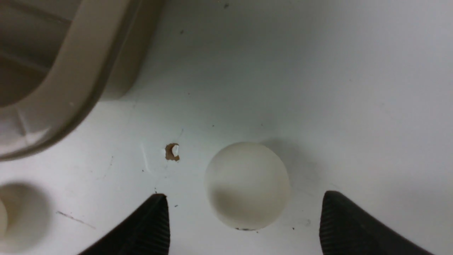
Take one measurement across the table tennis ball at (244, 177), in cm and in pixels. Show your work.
True size ≈ 4.1 cm
Opposite edges: (233, 143), (261, 227)
Size in the image = √((261 - 233)² + (227 - 143)²) = 89 px
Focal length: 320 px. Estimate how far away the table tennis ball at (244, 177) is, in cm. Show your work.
Depth = focal length × true size / size in the image = 320 × 4.1 / 89 = 14.7 cm
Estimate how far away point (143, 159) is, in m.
0.175
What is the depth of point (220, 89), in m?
0.178
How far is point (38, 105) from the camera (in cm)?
8.6
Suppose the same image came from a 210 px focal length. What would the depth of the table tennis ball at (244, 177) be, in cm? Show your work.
Depth = focal length × true size / size in the image = 210 × 4.1 / 89 = 9.7 cm
